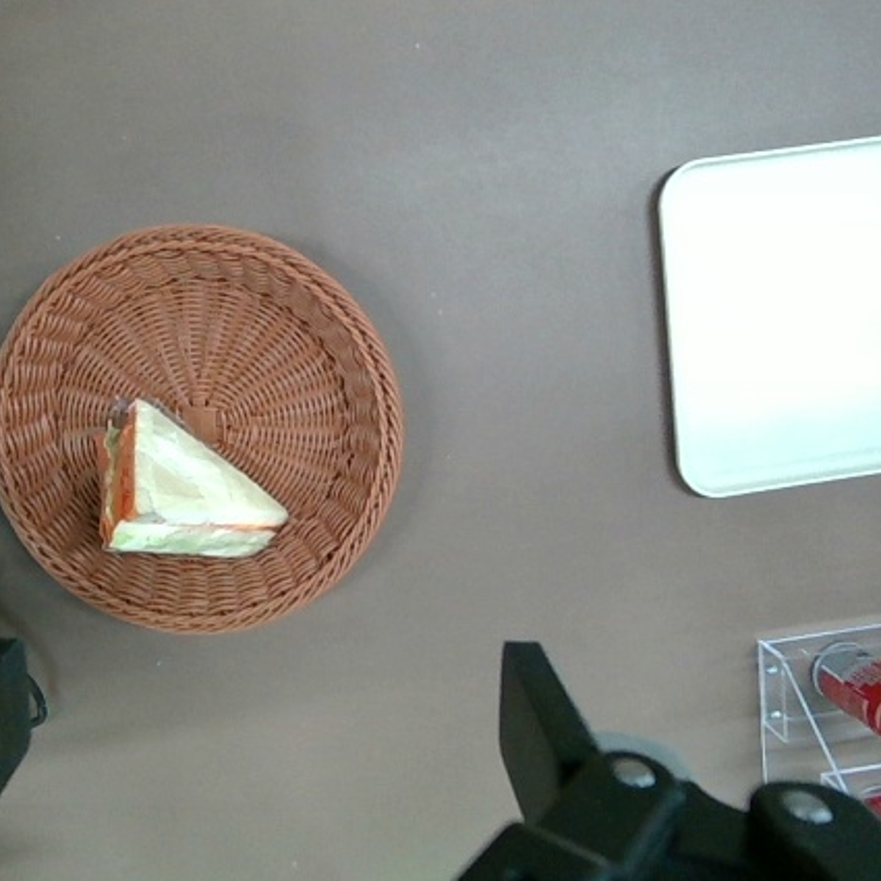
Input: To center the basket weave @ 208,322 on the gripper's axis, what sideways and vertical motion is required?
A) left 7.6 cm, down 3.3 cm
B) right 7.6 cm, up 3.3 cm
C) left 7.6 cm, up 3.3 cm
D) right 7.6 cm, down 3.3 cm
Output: C) left 7.6 cm, up 3.3 cm
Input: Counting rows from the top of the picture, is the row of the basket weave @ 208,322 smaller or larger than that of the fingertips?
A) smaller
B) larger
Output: A) smaller
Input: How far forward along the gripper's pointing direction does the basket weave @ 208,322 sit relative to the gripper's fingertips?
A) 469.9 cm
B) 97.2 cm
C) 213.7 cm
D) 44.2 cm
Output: D) 44.2 cm
